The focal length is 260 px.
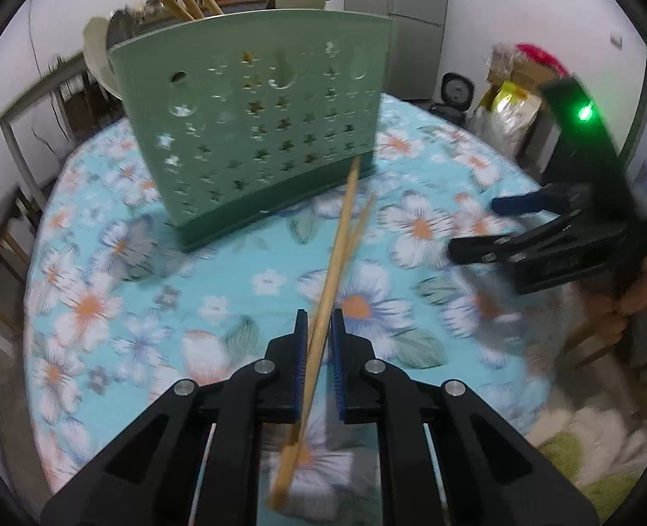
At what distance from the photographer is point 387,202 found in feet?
0.653

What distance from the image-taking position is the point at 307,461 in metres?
0.092

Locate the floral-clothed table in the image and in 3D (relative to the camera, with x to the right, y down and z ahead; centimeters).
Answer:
(106, 280), at (-16.1, 1.5, 14.3)

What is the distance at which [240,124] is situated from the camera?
13.2 cm

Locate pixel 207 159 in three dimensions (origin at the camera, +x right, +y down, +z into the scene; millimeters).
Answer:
(-69, -62, 135)

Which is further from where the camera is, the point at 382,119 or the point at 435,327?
the point at 382,119

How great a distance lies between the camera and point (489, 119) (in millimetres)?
923

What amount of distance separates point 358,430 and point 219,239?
14.6cm

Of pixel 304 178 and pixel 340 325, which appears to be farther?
pixel 304 178

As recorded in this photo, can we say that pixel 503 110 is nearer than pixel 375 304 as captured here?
No

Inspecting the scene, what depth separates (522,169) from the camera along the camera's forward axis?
125.2 centimetres

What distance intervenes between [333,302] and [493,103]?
174.9 centimetres

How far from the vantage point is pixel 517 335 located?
5.07 inches

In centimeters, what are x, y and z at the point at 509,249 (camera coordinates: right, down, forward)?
(10.4, -0.6, 11.8)

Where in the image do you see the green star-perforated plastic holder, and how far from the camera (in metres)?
[250, 124], 0.136 metres

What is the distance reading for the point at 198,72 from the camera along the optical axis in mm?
94

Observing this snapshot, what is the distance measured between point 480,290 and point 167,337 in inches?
7.77

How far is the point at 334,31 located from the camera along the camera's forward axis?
11.3 cm

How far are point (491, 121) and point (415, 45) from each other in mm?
1055
